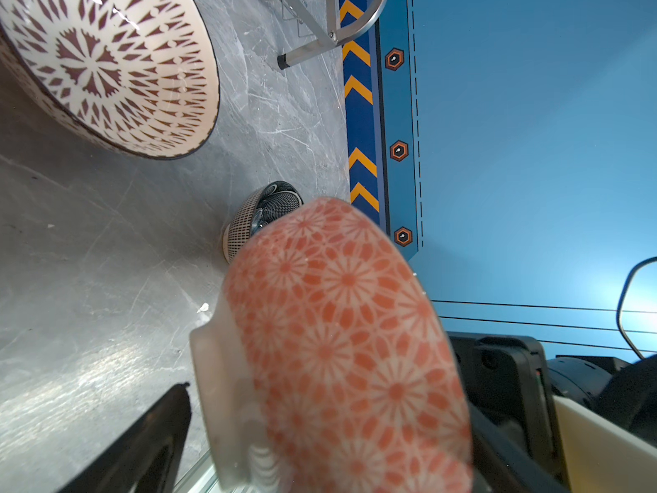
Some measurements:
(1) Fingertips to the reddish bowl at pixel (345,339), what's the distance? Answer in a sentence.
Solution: Distance from the claw tips to the reddish bowl at pixel (345,339) is estimated at 44 millimetres.
